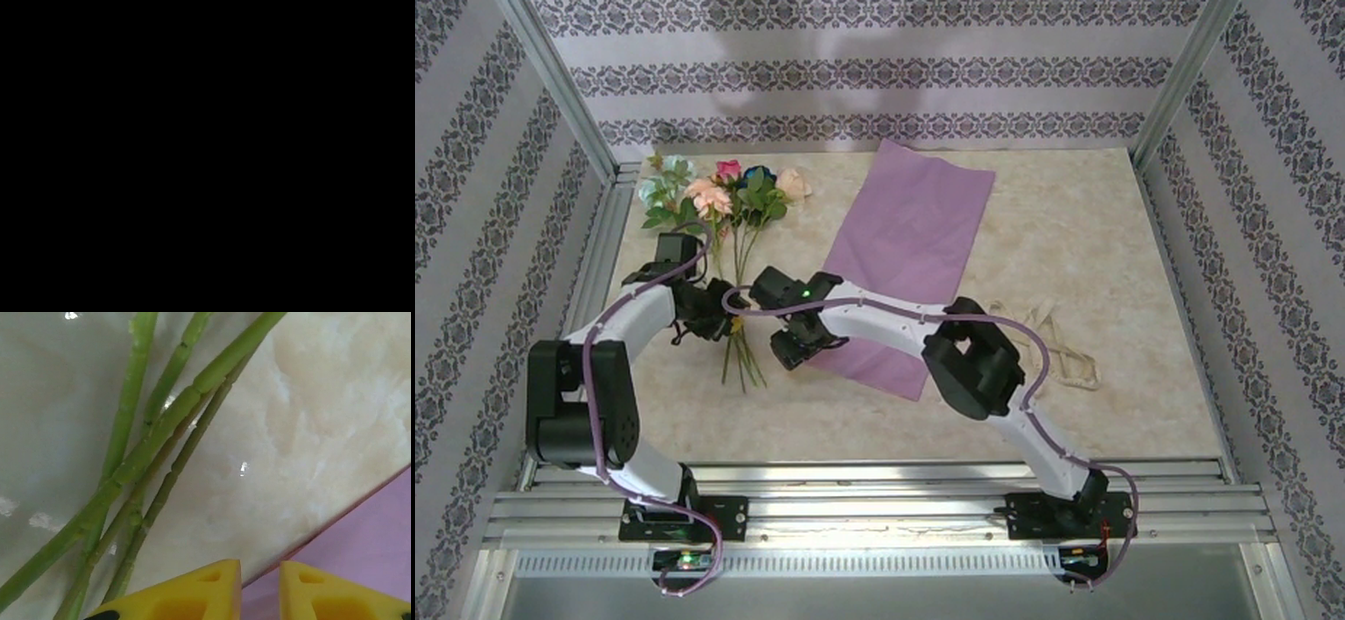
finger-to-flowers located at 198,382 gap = 6 cm
